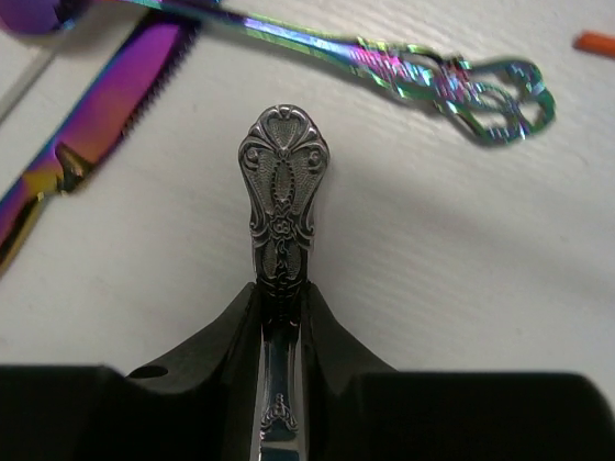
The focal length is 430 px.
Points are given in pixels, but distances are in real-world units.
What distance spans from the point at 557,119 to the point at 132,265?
0.153 m

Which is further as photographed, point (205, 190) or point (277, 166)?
point (205, 190)

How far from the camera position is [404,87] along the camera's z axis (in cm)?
13.6

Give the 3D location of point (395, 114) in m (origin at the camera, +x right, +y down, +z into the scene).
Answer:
(0.029, -0.037, 0.141)

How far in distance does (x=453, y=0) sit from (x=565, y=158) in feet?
0.198

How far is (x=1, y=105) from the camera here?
0.155m

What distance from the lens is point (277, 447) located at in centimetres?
13.9

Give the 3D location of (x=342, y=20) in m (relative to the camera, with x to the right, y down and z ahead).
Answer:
(0.011, -0.066, 0.138)

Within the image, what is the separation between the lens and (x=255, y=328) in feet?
0.353

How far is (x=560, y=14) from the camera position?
5.14 inches

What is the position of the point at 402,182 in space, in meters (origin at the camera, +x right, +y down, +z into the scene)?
(0.031, -0.016, 0.144)

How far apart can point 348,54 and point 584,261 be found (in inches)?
4.02

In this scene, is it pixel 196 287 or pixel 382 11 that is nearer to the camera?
pixel 382 11

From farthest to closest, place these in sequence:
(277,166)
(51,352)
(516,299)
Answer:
(51,352) > (516,299) > (277,166)

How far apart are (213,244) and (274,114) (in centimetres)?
5.4

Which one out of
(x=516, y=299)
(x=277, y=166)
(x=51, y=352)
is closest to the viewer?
(x=277, y=166)

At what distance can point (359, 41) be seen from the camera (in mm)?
135

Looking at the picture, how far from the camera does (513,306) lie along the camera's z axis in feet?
0.481

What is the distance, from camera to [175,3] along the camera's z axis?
13.8cm

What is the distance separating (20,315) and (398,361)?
0.150m

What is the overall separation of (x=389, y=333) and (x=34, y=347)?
143 mm

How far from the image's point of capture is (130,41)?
0.473 ft

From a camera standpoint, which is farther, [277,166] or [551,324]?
[551,324]
